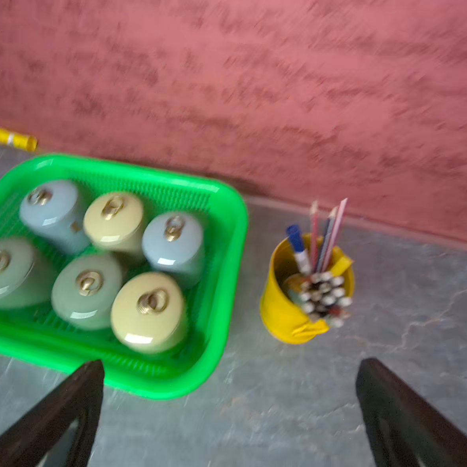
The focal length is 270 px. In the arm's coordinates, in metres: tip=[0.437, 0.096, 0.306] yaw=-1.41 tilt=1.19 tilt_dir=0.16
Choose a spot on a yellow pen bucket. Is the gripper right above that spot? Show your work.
Yellow pen bucket: pixel (289, 325)
Spot straight below the gripper: (229, 448)
Offset right in the picture ≈ 0.073 m
Offset up in the picture ≈ 0.104 m
Picture right, in the arm's axes = (cos(yaw), sin(yaw)) = (cos(-1.41), sin(-1.41)) = (0.160, -0.987)
Picture up, in the arm's axes = (-sin(yaw), cos(yaw)) = (0.987, 0.160)
Move = offset right × picture right + offset up × picture up = 0.073 × (0.160, -0.987) + 0.104 × (0.987, 0.160) = (0.114, -0.055) m
Goal = tip + move = (0.437, 0.096) + (0.114, -0.055) = (0.551, 0.041) m
Distance to move = √(0.114² + (-0.055)²) = 0.127 m
Lined up (within 0.02 m)? 0.127 ≥ 0.02, so no
